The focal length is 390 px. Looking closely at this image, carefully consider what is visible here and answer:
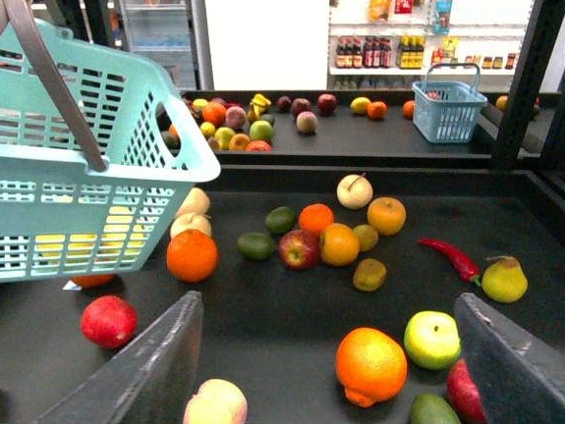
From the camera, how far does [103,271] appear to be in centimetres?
46.8

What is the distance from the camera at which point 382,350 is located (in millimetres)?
507

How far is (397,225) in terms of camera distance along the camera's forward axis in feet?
2.826

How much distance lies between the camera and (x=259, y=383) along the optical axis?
1.840ft

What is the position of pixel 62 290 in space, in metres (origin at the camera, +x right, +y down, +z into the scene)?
(-0.412, 0.147, 0.738)

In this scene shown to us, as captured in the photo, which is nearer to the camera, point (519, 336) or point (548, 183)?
point (519, 336)

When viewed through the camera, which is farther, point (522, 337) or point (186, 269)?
point (186, 269)

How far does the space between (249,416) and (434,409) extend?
24.0 cm

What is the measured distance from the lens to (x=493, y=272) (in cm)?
68.5

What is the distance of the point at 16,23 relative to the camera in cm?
25.5

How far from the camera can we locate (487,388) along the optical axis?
0.279ft

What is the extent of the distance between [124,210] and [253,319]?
0.326 meters

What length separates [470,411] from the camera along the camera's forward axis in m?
0.473

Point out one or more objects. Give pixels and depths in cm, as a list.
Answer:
- red chilli (463, 262): 75.4 cm
- shelf (273, 318): 66.8 cm

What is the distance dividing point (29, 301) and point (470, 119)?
4.563ft

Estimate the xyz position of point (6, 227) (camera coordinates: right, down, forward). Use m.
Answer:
(-0.252, 0.014, 0.361)

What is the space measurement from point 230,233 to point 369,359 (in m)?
0.481
